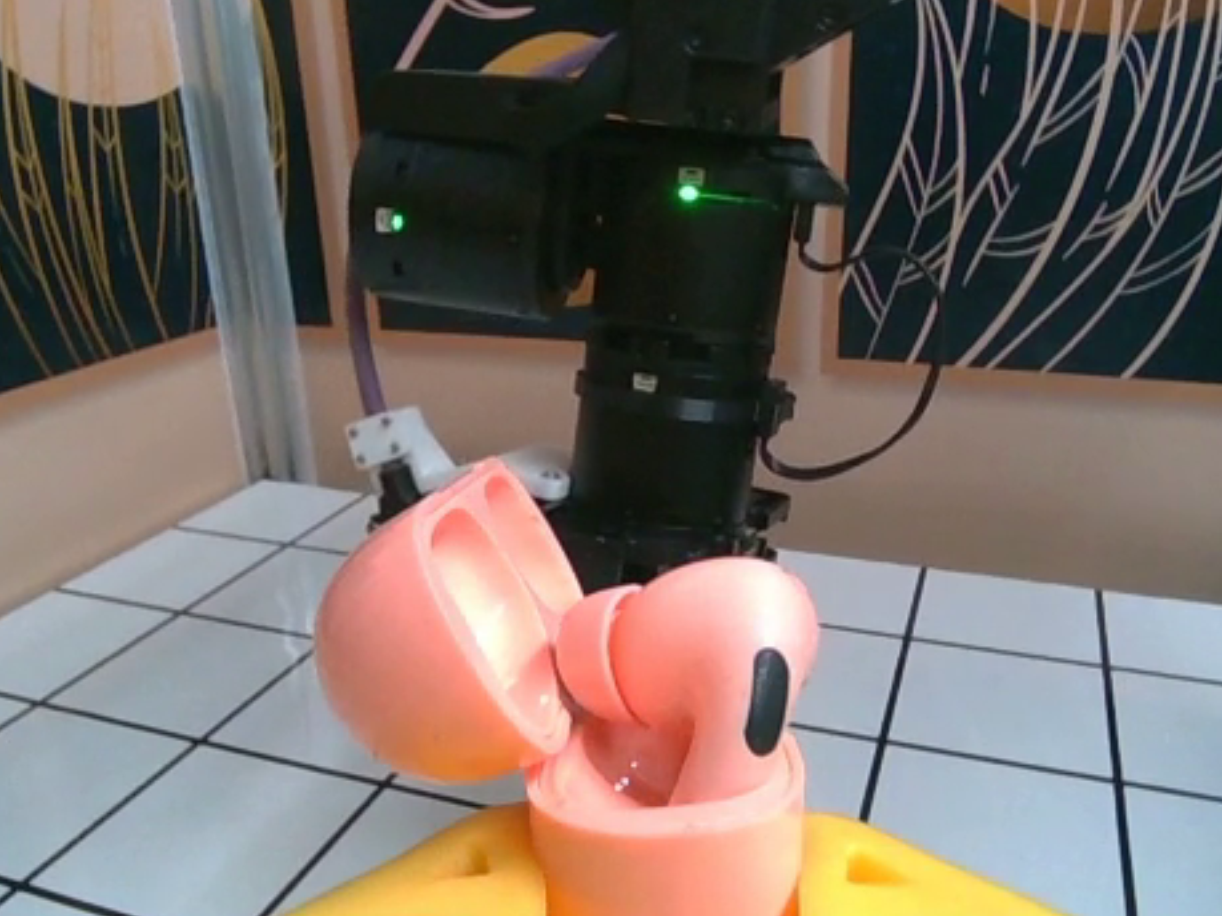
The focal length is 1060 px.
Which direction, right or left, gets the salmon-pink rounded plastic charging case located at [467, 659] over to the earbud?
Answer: Right.
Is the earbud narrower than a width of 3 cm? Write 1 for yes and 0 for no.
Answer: 1
